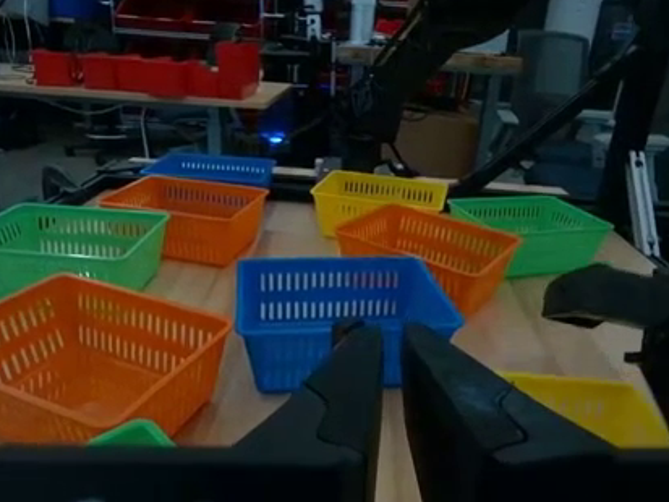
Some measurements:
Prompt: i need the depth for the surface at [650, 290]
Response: 20.8 cm

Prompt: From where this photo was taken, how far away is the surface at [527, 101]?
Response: 248.9 cm

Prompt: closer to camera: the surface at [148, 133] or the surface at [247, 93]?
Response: The surface at [247, 93]

